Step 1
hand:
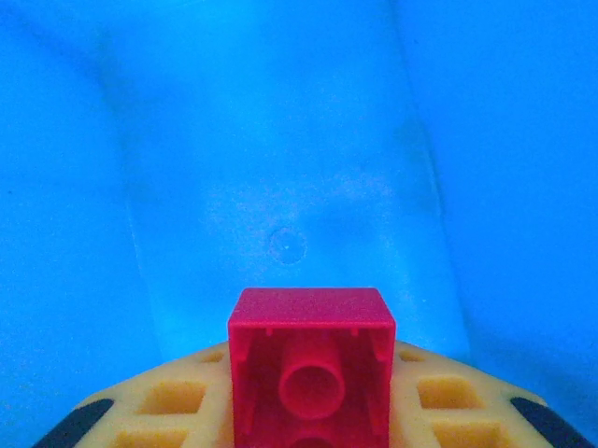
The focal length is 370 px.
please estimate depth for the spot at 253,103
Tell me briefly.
I'd estimate 154 mm.
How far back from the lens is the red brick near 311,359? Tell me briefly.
Looks like 64 mm.
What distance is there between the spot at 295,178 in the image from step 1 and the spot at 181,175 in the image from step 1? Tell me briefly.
Somewhere around 49 mm.
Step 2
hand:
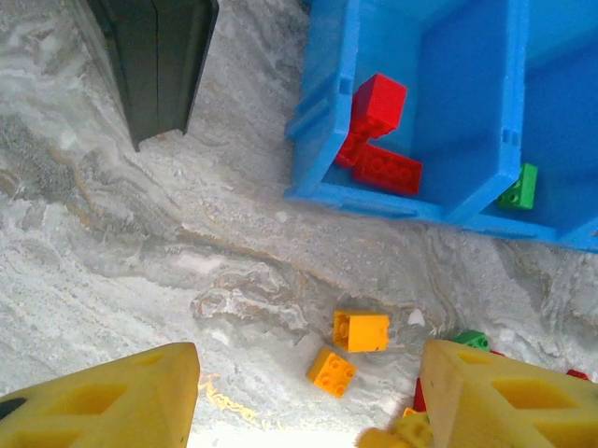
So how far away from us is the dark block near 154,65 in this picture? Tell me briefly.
About 173 mm from the camera.
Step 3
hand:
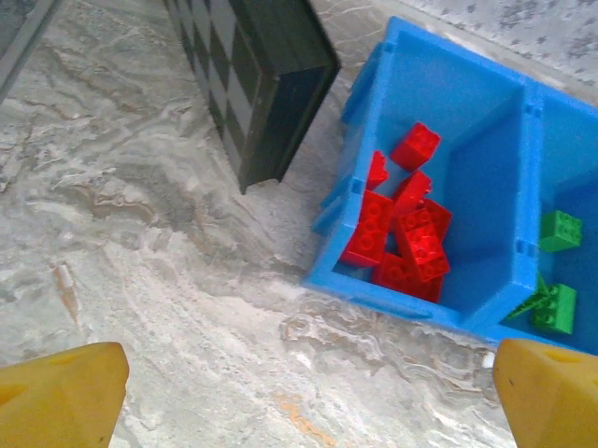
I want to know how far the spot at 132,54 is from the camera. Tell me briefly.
Roughly 371 mm from the viewpoint.
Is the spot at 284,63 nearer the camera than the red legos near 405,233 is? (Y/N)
Y.
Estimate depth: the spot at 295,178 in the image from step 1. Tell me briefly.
It's roughly 152 mm from the lens.
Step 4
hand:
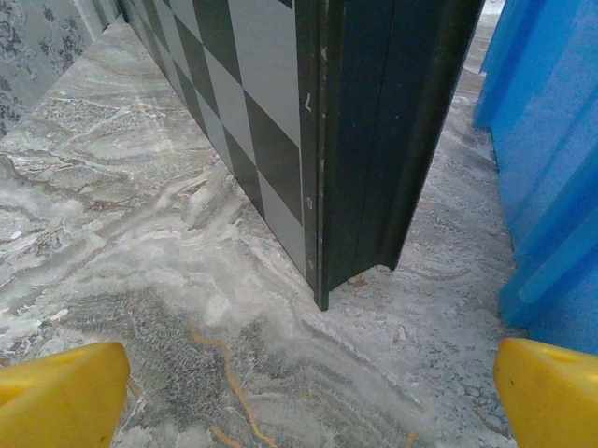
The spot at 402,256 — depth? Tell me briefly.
182 mm from the camera.
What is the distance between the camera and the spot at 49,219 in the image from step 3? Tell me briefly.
Looks like 311 mm.
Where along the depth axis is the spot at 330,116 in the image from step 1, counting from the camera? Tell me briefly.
Approximately 151 mm.
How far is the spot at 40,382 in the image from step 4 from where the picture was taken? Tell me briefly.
70 mm from the camera.
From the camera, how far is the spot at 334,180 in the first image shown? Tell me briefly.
Looks like 150 mm.
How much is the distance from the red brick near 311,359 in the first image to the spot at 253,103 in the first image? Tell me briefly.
Best guess: 119 mm.
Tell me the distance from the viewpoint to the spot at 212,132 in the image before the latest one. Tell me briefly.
That's 369 mm.
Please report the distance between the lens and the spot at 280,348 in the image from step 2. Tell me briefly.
Approximately 327 mm.
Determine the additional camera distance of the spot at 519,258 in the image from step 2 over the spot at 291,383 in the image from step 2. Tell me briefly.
Something like 110 mm.
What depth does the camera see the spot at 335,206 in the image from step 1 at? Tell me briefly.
Estimated at 150 mm.
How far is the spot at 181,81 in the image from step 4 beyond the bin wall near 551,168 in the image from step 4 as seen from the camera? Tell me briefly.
Roughly 92 mm farther from the camera.
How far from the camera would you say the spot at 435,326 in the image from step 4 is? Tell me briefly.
160 mm from the camera.
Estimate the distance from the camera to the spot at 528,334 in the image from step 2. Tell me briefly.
Maybe 439 mm.
